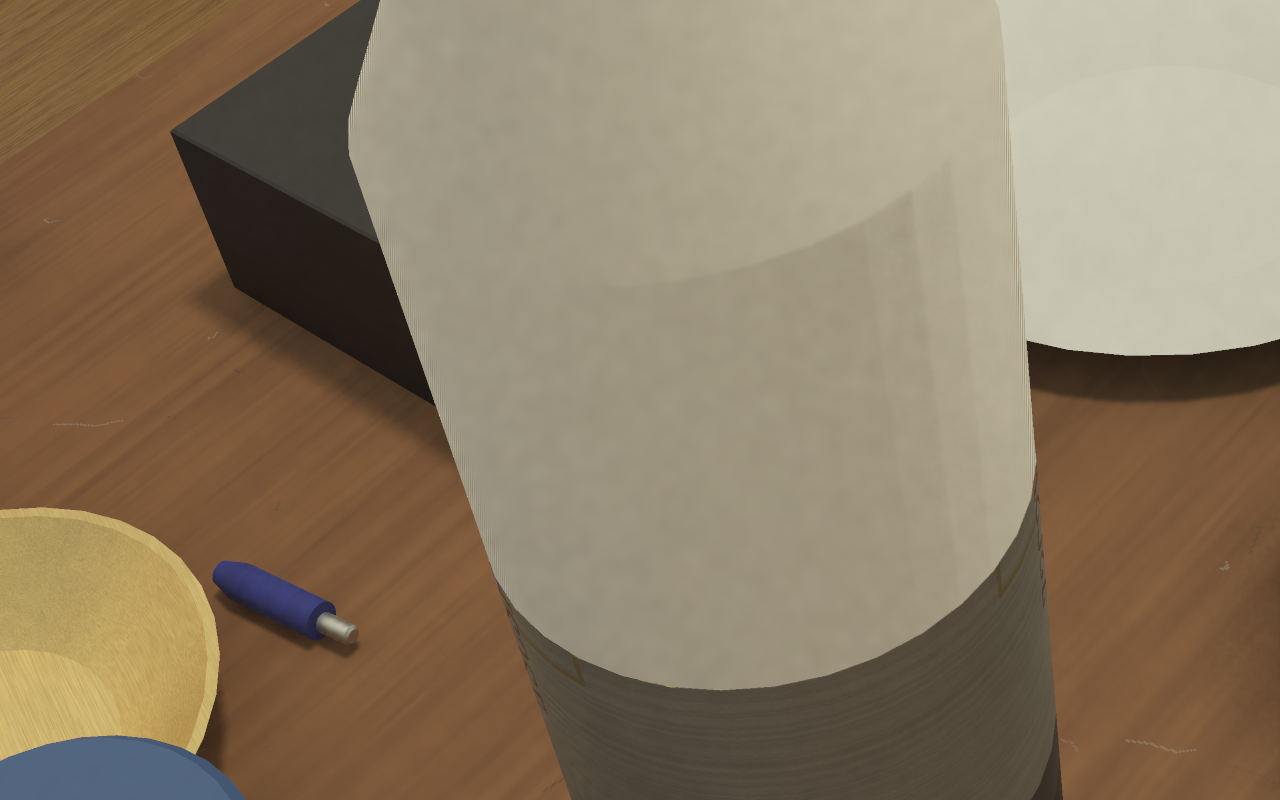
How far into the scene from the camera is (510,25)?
24.9 cm

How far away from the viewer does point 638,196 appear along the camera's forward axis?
250 mm

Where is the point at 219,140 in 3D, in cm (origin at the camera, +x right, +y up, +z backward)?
(-11.8, 7.3, -59.8)

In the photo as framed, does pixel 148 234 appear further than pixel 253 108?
Yes

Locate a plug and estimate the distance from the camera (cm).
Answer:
[282, 602], 53.7 cm

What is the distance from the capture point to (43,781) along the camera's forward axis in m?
0.334

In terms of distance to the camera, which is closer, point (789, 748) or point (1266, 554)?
point (789, 748)

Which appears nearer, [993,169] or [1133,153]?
[993,169]

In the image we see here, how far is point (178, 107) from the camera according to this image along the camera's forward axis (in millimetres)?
727

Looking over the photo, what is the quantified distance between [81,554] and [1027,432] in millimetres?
311

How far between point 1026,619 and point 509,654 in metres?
0.216

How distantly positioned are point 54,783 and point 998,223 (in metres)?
0.170

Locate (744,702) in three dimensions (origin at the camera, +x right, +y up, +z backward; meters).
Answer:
(0.015, -0.044, -0.307)

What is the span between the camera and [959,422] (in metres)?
0.288

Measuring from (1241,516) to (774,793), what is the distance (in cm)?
23.0

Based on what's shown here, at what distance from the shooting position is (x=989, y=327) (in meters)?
0.286

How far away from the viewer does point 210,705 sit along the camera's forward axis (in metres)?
0.497

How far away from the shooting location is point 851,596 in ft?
0.968
